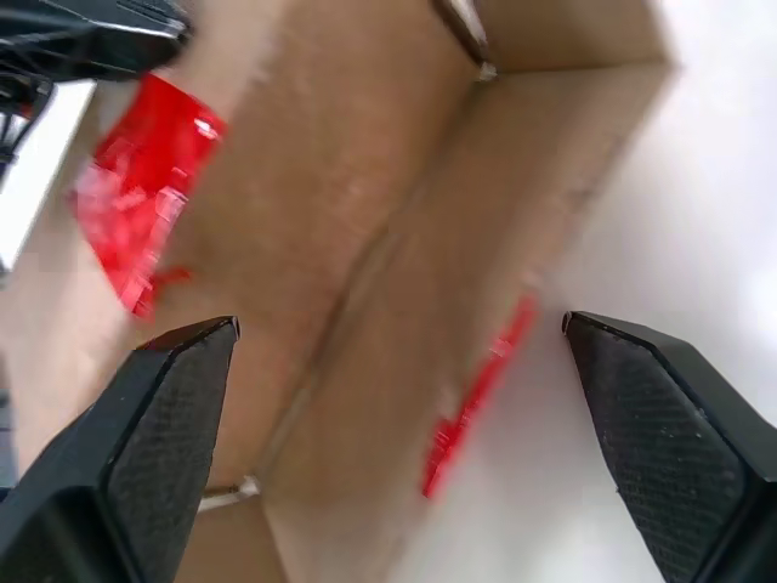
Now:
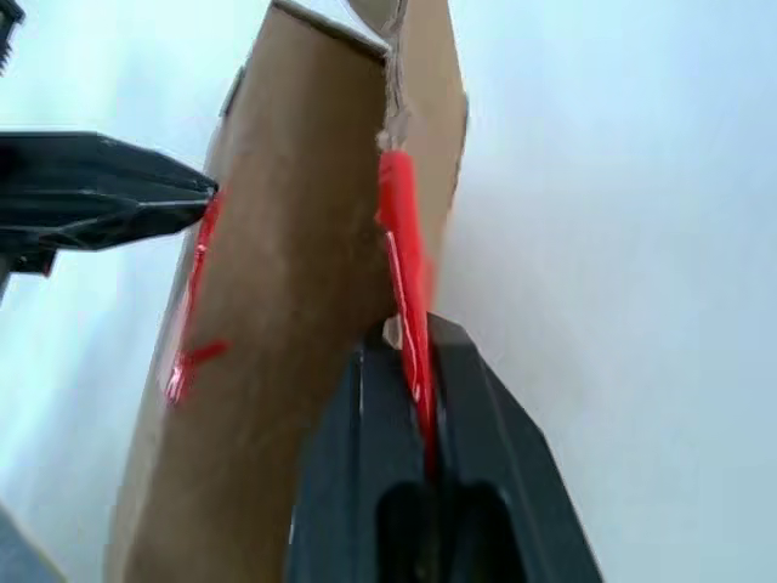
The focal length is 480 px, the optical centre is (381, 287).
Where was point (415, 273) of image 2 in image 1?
moved
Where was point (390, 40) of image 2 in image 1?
moved
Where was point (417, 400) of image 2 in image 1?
moved
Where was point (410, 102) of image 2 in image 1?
moved
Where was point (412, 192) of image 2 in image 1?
moved
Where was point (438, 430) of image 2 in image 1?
on the gripper
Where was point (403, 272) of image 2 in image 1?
moved
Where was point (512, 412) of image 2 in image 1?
on the gripper
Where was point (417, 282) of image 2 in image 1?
moved
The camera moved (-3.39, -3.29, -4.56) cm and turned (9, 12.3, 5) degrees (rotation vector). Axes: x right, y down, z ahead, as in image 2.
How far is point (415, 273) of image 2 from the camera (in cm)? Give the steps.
In image 1: it moved, so can't triangulate
Depth by eye ~ 6.7 cm
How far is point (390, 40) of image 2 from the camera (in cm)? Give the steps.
In image 1: it moved, so can't triangulate
Depth by eye ~ 7.2 cm
